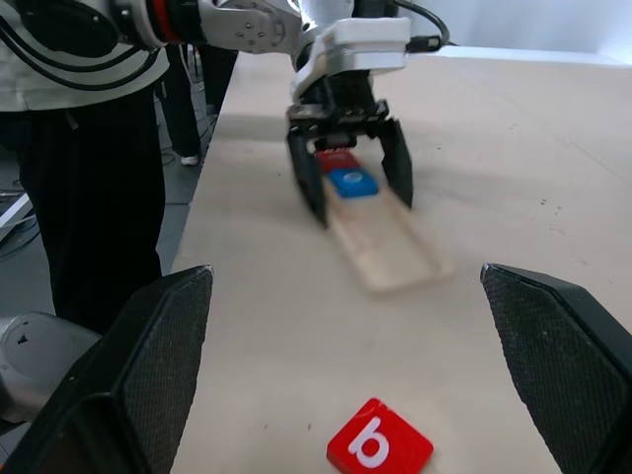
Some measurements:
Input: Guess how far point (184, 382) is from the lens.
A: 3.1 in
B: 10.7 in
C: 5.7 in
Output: A: 3.1 in
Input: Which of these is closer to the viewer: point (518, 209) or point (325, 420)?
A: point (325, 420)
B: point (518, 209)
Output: A: point (325, 420)
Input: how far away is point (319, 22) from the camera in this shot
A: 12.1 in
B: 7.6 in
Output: A: 12.1 in
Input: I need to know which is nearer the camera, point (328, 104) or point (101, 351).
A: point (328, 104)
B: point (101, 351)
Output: B: point (101, 351)
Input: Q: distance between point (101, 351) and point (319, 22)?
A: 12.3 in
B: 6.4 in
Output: A: 12.3 in
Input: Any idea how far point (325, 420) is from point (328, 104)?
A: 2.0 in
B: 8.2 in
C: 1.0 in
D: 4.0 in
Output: B: 8.2 in
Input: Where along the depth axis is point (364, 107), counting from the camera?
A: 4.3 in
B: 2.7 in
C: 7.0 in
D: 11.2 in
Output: D: 11.2 in
